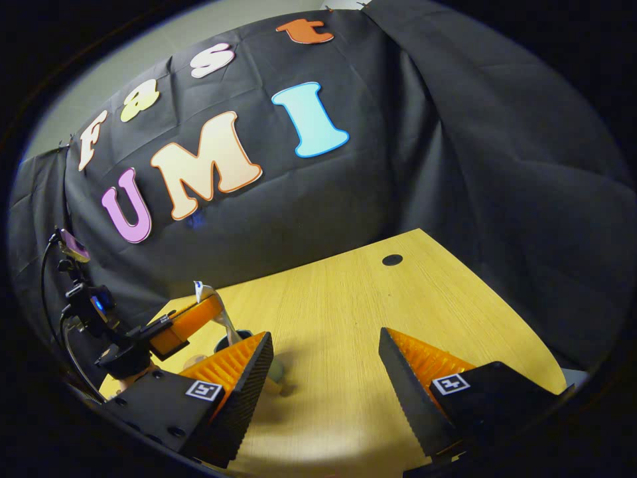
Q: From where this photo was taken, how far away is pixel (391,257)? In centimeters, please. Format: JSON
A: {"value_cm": 48.7}
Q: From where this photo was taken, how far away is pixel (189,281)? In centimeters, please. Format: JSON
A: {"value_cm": 72.9}
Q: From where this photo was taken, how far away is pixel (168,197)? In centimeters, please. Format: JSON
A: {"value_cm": 63.1}
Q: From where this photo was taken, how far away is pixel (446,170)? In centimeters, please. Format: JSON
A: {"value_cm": 55.3}
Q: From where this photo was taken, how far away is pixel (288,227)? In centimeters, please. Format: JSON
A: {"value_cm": 64.6}
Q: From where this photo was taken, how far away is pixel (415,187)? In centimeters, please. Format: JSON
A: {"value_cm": 59.3}
